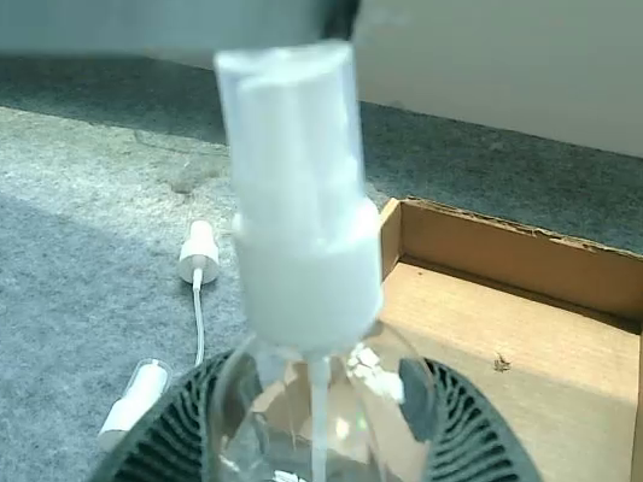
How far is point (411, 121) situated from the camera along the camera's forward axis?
1.512ft

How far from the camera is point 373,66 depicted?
0.468m

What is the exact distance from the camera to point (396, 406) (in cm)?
8.8

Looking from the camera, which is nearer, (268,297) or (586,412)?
(268,297)

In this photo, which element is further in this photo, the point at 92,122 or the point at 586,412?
the point at 92,122

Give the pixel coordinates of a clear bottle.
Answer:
(313, 475)

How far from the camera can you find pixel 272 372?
90 millimetres

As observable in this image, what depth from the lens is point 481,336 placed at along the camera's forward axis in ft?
0.916

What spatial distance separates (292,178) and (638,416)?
23.8 cm

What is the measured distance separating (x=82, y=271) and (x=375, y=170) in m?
0.210

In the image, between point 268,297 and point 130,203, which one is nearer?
point 268,297

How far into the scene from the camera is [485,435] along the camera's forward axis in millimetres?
84

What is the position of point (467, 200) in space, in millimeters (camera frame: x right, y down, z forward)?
(101, -28, 373)

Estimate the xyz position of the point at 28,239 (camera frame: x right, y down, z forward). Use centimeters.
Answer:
(-18.8, -0.1, 36.1)

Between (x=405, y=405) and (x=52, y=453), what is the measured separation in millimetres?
215

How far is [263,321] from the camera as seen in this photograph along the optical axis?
0.265ft

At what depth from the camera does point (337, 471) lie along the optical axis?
3.37 inches
